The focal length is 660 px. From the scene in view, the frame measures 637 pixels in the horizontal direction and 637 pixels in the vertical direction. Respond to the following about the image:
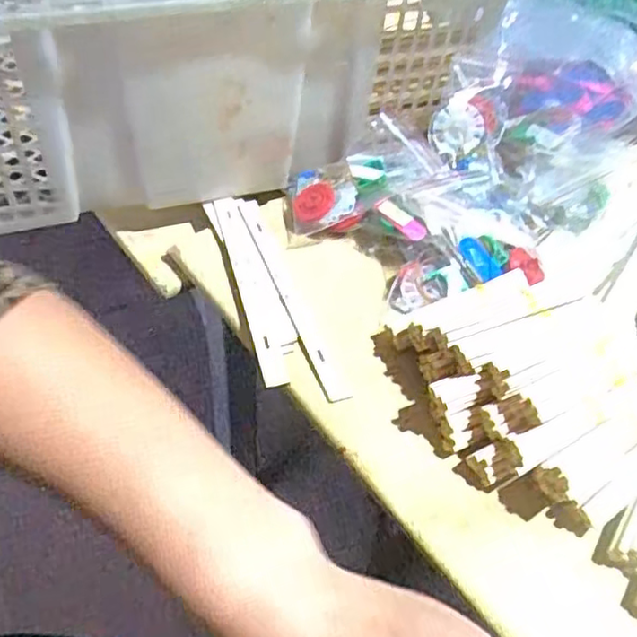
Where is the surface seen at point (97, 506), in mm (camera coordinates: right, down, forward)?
(-88, 75, 261)

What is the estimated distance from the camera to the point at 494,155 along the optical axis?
1.794ft

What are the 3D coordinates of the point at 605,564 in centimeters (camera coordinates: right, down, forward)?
(15.3, 13.1, 35.0)

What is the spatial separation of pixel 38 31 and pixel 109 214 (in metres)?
0.16

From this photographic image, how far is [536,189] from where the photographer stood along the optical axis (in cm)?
50.6

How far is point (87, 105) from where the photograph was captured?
426 millimetres

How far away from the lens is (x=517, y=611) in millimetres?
339

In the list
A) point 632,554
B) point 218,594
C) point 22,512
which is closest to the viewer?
point 218,594

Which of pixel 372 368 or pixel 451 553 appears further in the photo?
pixel 372 368

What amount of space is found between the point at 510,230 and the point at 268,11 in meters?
0.23

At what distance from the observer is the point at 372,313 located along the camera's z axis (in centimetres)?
46.5

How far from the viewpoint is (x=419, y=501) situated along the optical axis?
0.37 meters

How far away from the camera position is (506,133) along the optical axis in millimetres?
551

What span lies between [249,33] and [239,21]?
0.01 meters

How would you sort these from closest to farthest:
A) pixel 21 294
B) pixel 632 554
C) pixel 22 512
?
pixel 21 294 → pixel 632 554 → pixel 22 512

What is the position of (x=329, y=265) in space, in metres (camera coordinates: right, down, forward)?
(0.008, -0.040, 0.493)

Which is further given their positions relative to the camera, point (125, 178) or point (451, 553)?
point (125, 178)

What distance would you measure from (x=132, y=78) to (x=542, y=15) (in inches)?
15.71

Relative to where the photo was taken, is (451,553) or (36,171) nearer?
(451,553)

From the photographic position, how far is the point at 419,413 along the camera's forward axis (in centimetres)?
40.8

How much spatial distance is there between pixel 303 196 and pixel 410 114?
116 millimetres

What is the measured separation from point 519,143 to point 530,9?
0.555 feet

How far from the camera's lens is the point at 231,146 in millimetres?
487
